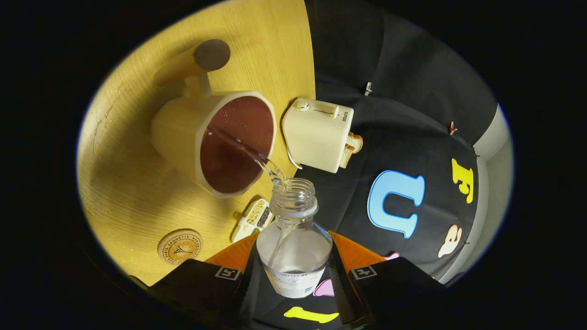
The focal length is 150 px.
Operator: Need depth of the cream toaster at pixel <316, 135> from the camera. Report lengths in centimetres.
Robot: The depth is 31.2 centimetres.
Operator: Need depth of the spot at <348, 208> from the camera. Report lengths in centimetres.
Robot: The depth is 55.2 centimetres.
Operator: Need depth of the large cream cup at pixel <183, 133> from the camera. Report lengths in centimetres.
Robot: The depth is 5.6 centimetres.
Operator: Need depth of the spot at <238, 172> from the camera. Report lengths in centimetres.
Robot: The depth is 11.5 centimetres.
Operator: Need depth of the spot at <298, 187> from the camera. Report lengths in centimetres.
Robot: The depth is 10.0 centimetres.
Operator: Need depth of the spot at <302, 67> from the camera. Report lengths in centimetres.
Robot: The depth is 33.6 centimetres.
